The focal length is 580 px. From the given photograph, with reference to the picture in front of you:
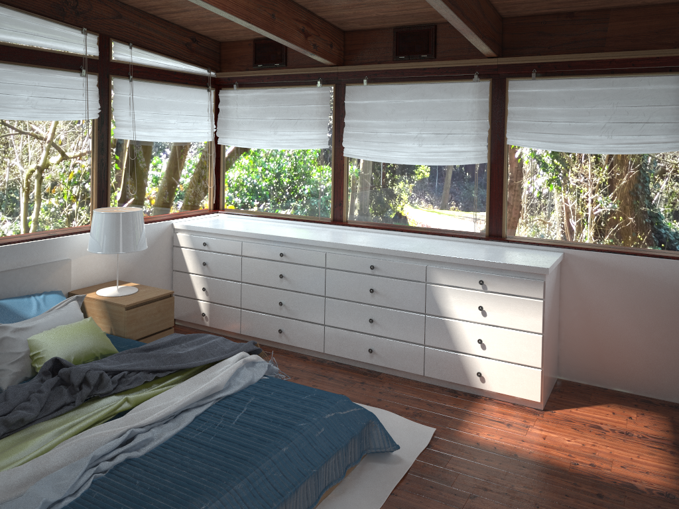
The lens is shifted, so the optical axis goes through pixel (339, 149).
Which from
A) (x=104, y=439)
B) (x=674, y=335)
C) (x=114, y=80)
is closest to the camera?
(x=104, y=439)

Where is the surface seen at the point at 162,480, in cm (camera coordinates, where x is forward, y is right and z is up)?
(223, -68, -127)

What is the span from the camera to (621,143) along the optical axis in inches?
151

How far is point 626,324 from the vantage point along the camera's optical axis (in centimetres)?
380

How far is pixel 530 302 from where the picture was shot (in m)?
3.53

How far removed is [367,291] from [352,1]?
2097mm

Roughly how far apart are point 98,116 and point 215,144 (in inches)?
54.4

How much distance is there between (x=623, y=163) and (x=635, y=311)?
97cm

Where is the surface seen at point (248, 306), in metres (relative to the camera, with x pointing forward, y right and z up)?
(4.59, -0.72, -1.25)

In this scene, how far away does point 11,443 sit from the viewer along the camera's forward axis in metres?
2.35

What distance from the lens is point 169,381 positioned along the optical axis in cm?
298

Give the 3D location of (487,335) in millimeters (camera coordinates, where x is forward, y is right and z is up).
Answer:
(3657, 937, -1173)

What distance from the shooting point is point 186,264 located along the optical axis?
16.1 ft

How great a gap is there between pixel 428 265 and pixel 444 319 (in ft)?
1.19

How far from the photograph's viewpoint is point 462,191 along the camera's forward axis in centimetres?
447

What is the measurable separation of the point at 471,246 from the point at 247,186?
7.52 feet

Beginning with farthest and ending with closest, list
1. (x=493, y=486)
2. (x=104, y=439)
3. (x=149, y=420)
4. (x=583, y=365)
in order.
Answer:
(x=583, y=365) → (x=493, y=486) → (x=149, y=420) → (x=104, y=439)

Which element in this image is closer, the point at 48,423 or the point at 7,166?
the point at 48,423

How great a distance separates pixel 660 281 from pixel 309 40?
2979mm

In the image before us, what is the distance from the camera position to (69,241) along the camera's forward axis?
13.5 feet

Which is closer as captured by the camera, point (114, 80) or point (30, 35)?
point (30, 35)

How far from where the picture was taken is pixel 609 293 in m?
3.85
